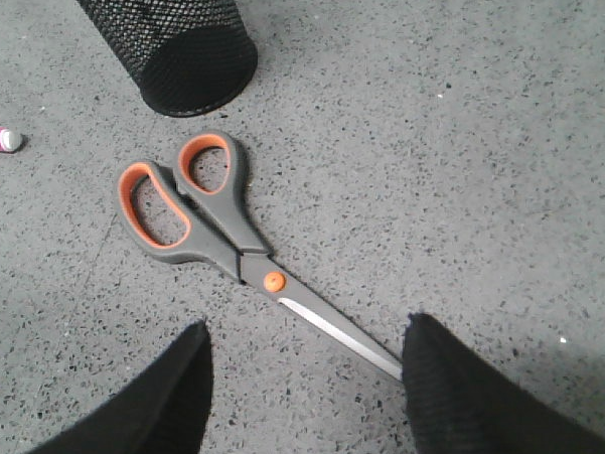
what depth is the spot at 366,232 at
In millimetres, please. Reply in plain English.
From the lens, the spot at 366,232 is about 248 millimetres away.
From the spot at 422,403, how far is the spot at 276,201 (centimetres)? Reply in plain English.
The distance of the spot at 422,403 from the spot at 276,201 is about 18.1 centimetres.
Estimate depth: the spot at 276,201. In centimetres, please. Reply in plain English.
From the viewpoint of this photo, the spot at 276,201 is 27.1 centimetres away.
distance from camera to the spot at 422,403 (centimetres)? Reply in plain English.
The camera is separated from the spot at 422,403 by 10.1 centimetres.
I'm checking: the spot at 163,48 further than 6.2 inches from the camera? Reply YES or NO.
YES
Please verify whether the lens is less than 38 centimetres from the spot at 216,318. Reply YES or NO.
YES
